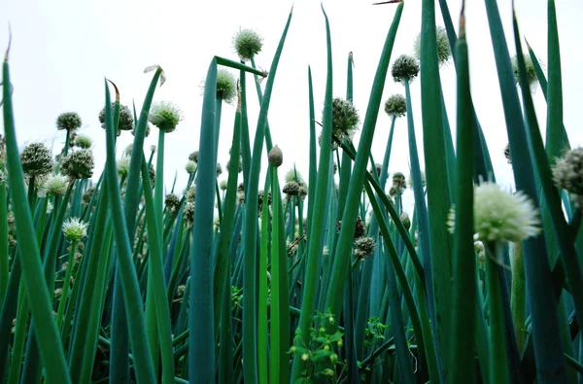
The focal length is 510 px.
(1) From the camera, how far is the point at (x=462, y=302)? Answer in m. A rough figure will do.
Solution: Around 0.35 meters
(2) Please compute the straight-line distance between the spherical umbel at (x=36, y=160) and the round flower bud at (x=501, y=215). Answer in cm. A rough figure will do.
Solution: Around 61 centimeters
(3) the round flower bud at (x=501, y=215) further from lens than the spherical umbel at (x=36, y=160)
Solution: No
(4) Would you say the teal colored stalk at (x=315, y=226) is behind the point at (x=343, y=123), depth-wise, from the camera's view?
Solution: No
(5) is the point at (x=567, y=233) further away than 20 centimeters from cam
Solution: Yes
